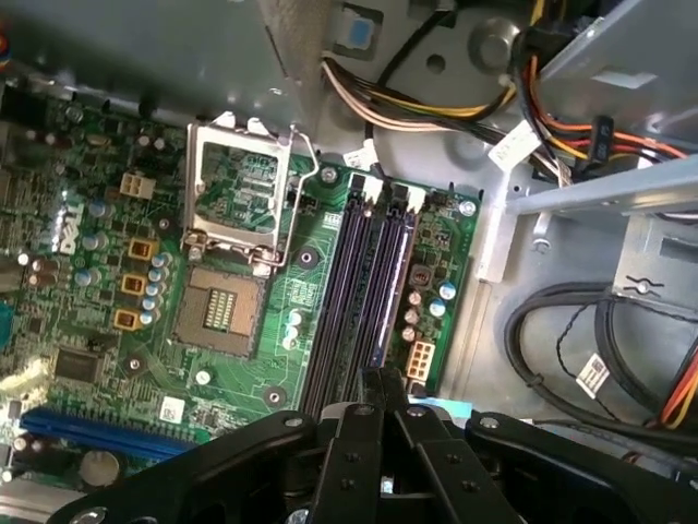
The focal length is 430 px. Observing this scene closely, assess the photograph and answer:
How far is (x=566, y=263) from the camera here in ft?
0.77

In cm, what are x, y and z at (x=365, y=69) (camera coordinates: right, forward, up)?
(0.8, 22.4, 10.3)

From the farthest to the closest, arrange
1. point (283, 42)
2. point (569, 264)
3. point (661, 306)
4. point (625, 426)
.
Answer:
point (569, 264), point (625, 426), point (661, 306), point (283, 42)

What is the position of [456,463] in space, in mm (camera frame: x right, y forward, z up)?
(22, 90, -41)

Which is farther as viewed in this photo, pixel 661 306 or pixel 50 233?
pixel 50 233

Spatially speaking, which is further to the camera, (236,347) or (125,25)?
(236,347)

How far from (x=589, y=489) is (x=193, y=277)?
189 mm

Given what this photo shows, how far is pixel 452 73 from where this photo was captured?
225 millimetres

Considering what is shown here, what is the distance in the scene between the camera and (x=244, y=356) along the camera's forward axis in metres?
0.22

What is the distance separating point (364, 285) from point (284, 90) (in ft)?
0.34

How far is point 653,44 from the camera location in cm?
13.6

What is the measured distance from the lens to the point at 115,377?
22.5 centimetres

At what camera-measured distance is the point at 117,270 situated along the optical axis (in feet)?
0.72

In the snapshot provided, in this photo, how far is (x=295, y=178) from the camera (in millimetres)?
207

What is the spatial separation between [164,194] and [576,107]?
201 millimetres

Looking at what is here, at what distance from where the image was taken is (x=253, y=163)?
8.57 inches

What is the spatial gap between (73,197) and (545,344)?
26.4 cm
